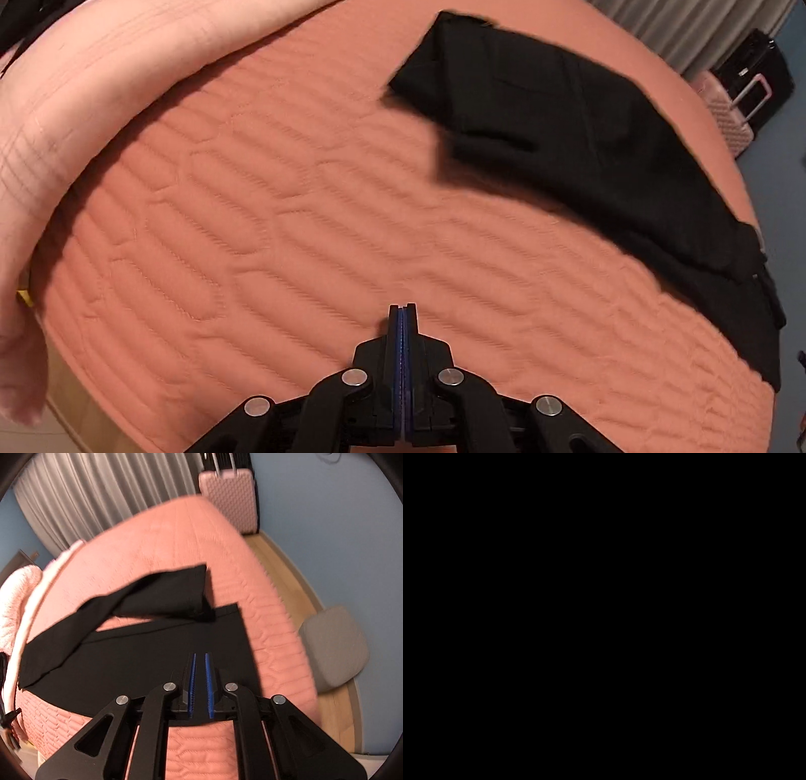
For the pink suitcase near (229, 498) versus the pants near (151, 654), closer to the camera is the pants.
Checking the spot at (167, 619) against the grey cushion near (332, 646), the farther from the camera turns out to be the grey cushion near (332, 646).
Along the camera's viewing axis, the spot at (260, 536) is 1256 mm out.
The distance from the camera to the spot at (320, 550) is 567 mm.
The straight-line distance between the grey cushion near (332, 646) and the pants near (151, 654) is 571 mm.
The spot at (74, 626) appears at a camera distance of 280 mm.
